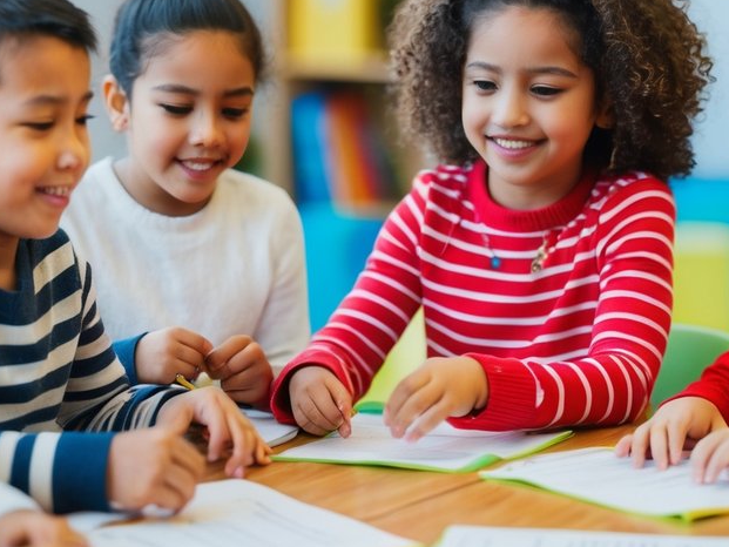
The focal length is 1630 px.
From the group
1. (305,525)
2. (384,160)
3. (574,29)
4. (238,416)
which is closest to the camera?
(305,525)

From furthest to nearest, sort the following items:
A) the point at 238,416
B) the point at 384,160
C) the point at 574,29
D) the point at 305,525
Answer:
the point at 384,160, the point at 574,29, the point at 238,416, the point at 305,525

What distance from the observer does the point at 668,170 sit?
209cm

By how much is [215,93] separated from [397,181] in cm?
269

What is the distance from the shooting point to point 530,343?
6.67ft

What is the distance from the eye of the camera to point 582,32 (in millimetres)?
2033

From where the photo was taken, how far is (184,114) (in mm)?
2133

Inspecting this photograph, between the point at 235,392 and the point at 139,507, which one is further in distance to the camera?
the point at 235,392

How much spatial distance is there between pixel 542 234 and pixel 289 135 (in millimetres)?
2784

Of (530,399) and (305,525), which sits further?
(530,399)

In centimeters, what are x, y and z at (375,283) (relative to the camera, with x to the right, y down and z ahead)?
(1, 1, 211)

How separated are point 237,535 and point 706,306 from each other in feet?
4.97

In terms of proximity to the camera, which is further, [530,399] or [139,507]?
[530,399]

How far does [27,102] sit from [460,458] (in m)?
0.54

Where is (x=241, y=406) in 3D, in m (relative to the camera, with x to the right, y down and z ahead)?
(-0.14, 0.15, 1.91)

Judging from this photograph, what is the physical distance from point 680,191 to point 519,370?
2687 mm

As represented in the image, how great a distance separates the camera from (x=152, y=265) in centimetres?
220

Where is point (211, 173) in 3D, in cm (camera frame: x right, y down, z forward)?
(-20, -13, 216)

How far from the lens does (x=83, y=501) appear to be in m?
1.41

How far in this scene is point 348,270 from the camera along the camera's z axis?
11.9 ft

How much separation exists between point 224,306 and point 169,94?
0.30m

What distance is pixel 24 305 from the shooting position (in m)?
1.59

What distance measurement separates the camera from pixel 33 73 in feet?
5.07
